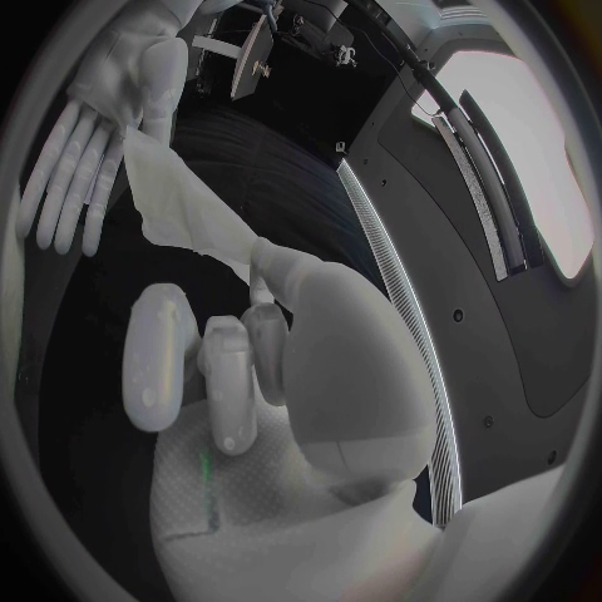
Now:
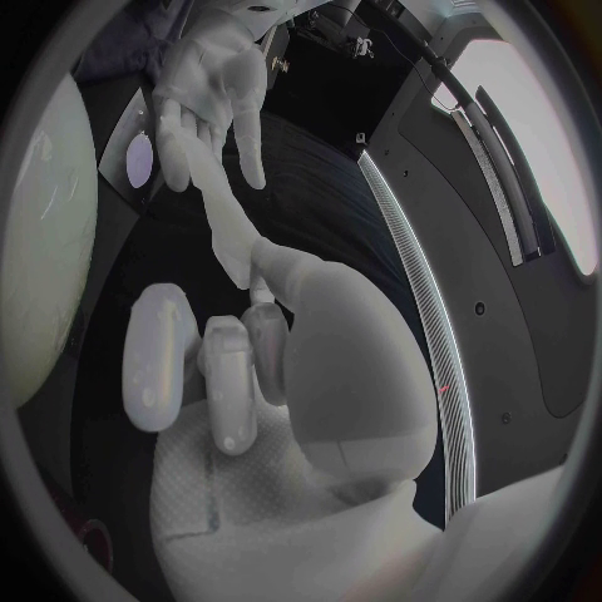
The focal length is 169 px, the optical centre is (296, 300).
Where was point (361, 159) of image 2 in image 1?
[340, 168]
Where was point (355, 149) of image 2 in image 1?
[334, 158]
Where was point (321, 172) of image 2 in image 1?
[299, 180]
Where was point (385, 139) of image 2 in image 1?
[364, 149]
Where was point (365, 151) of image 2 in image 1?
[344, 159]
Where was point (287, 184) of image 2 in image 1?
[263, 193]
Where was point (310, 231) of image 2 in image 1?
[285, 241]
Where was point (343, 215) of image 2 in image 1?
[319, 224]
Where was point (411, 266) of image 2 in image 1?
[389, 276]
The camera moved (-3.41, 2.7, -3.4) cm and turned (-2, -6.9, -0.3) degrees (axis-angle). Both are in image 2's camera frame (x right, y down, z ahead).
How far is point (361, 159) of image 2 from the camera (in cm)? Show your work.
Same point in image 1: (340, 168)
Lens distortion: too large to triangulate
Depth ~ 207.5 cm
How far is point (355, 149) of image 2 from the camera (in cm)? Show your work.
Same point in image 1: (334, 158)
Lens distortion: too large to triangulate
Depth ~ 205.1 cm
